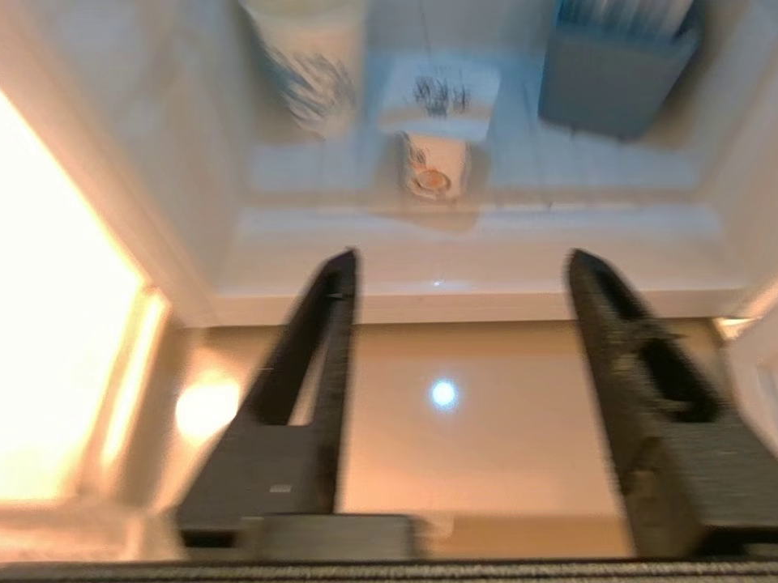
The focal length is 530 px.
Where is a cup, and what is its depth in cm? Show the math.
Pixel: (436, 172)
Opposite edges: (404, 165), (468, 172)
Size in the image = √((468 − 404)² + (172 − 165)²) = 64 px
Actual size ≈ 4.1 cm
Distance = focal length × actual size ÷ size in the image = 530 × 4.1 ÷ 64 = 34.0 cm
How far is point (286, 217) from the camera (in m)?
0.336
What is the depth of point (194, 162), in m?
0.268
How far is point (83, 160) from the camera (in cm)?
19.3
